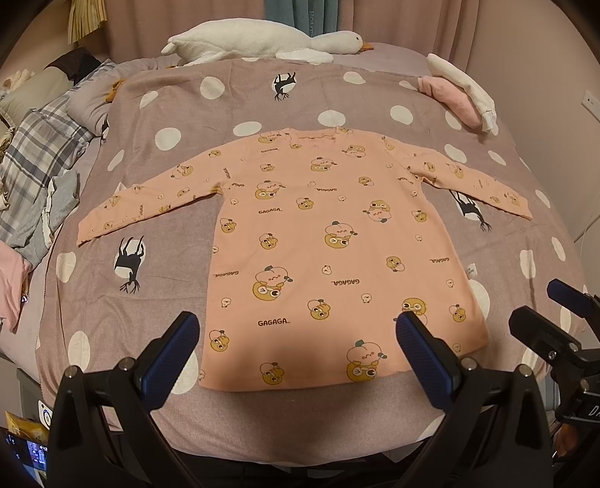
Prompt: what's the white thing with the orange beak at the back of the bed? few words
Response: a plush goose toy

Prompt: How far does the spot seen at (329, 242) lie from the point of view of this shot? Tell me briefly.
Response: Depth: 313 millimeters.

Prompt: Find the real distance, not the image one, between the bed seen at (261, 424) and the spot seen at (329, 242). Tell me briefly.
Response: roughly 240 millimeters

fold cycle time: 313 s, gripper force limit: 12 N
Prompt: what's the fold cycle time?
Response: The fold cycle time is 313 s.

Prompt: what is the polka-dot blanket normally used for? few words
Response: keeping warm in bed

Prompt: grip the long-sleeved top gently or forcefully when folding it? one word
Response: Gently

